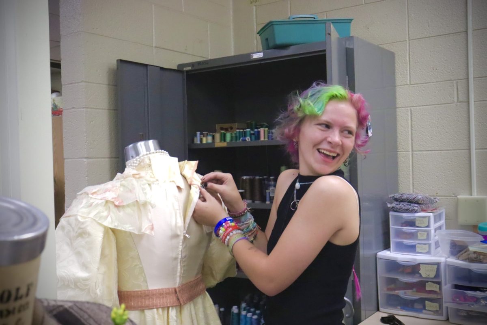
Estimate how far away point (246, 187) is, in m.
2.615
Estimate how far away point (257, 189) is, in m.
2.600
